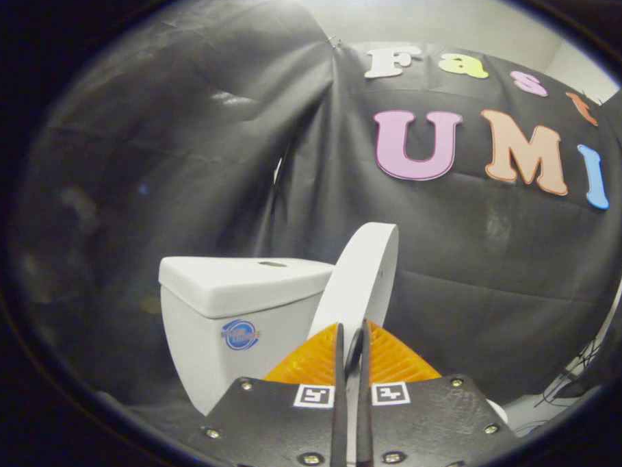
farthest of the point at (308, 199) and the point at (472, 219): point at (308, 199)
the point at (423, 326) depth estimate (inches): 25.3
estimated depth of the point at (247, 385) (inches): 2.7
the point at (476, 90) vs the point at (263, 306) nearer: point at (263, 306)
the point at (314, 222) distance to camera (inches): 36.5
est. distance the point at (472, 219) to the point at (314, 222) (inches): 24.1
